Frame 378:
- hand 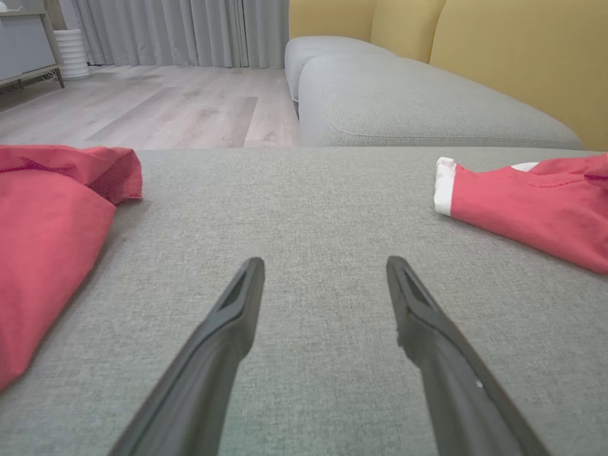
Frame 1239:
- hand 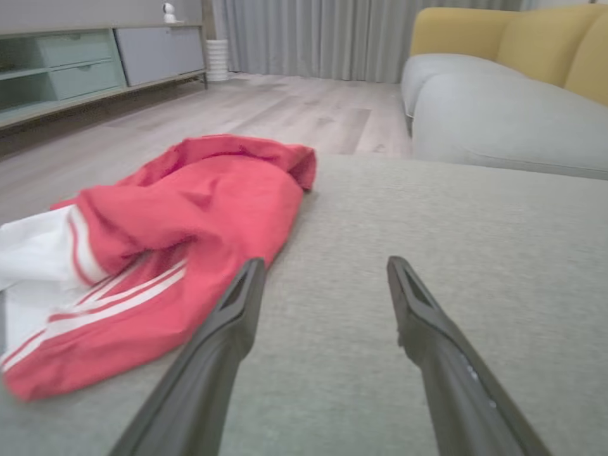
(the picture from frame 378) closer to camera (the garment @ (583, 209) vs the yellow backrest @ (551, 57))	The garment
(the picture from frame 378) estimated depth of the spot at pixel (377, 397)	129 mm
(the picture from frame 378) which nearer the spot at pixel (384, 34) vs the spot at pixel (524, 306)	The spot at pixel (524, 306)
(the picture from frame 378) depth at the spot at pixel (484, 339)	149 mm
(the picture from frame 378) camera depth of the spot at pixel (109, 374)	141 mm
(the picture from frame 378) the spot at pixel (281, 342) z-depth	151 mm
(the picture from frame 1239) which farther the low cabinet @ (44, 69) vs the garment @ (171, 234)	The low cabinet
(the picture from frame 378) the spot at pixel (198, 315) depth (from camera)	165 mm
